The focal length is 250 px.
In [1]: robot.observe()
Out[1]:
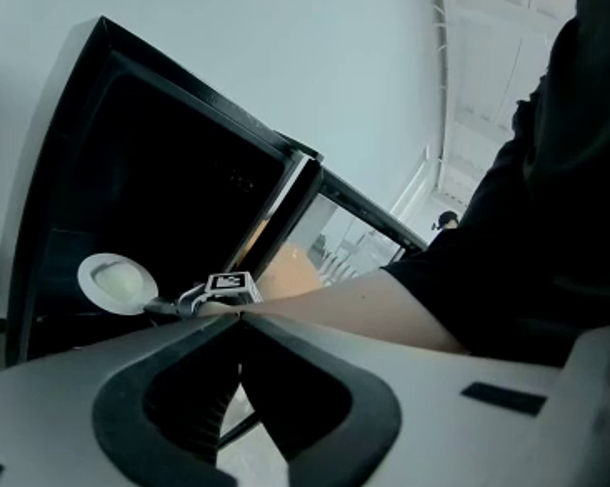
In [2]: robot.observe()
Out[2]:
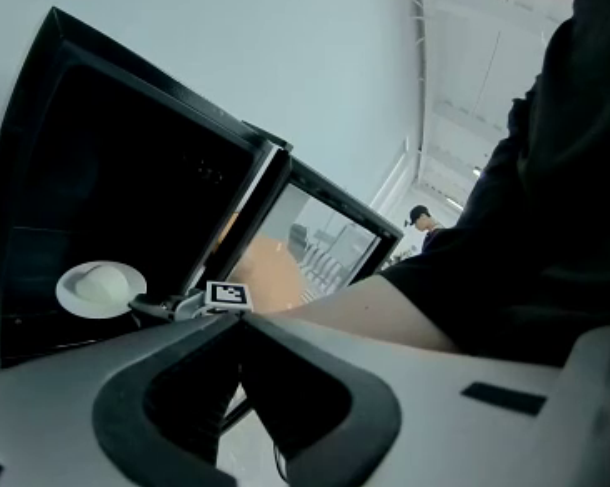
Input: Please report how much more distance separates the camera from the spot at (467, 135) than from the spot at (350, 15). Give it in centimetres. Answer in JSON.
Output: {"answer_cm": 204.4}
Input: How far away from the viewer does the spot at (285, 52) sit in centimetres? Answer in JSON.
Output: {"answer_cm": 89.7}
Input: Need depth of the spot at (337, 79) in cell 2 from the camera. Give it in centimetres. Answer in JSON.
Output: {"answer_cm": 131.0}
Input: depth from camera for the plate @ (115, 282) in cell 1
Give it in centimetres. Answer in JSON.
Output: {"answer_cm": 37.0}
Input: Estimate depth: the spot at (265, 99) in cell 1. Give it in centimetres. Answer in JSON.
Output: {"answer_cm": 89.8}
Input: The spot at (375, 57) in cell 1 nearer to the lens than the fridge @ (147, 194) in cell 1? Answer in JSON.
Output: {"answer": false}
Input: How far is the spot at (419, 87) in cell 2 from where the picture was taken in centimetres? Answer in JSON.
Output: {"answer_cm": 264.5}
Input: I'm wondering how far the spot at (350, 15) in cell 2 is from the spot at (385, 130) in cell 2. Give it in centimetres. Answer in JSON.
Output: {"answer_cm": 152.6}
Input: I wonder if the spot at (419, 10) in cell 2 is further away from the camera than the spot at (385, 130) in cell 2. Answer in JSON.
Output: {"answer": false}
